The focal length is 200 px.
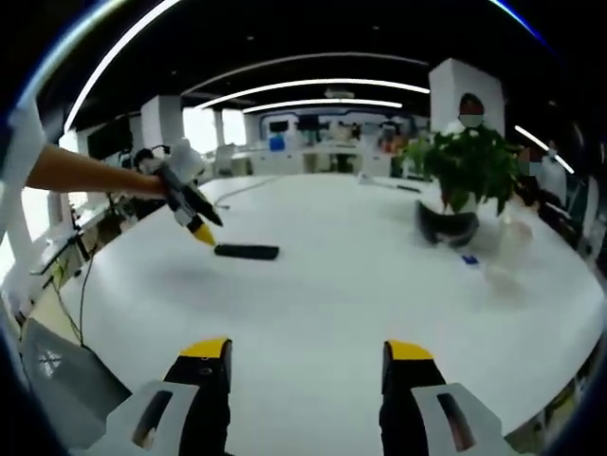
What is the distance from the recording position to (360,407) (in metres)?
0.154

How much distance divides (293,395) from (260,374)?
48 millimetres

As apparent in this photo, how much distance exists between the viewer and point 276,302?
300 millimetres

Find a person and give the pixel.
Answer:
(470, 106)

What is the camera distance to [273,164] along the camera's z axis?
2.566 meters

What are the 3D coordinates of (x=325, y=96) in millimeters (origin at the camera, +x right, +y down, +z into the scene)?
(517, -3656, 3937)

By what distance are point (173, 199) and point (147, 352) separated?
0.262 m

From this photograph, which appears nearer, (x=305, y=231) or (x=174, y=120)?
(x=305, y=231)

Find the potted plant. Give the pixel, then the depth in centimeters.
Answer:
[463, 169], 33.7 centimeters

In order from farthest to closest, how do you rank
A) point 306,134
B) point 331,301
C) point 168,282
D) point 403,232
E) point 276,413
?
point 306,134
point 403,232
point 168,282
point 331,301
point 276,413

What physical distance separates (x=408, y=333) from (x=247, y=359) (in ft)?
0.703

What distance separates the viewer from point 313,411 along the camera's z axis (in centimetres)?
15.5

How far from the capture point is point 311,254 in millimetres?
409

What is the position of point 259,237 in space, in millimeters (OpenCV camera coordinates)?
(-111, -19, 483)

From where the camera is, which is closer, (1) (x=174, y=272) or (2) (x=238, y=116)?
(1) (x=174, y=272)

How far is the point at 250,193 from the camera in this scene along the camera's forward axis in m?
0.828

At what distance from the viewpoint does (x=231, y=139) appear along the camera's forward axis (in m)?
4.414

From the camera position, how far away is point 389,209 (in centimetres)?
59.6

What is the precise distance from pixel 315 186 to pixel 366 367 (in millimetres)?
767
